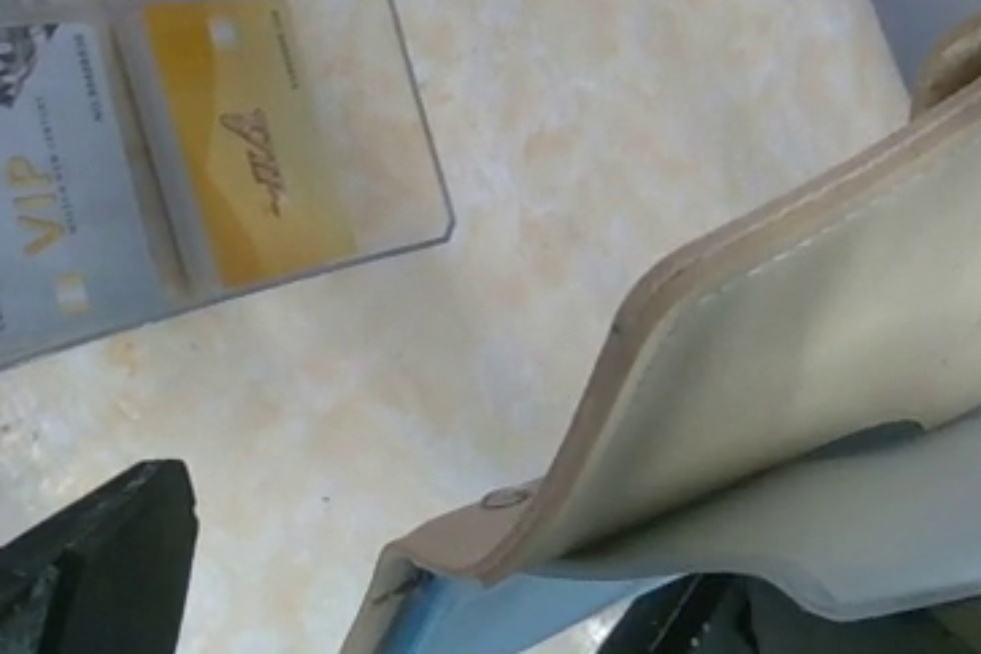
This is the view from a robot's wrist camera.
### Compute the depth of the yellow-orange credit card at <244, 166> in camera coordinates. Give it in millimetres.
354 mm.

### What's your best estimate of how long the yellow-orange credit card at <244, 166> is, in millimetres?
Around 86 mm, longest side.

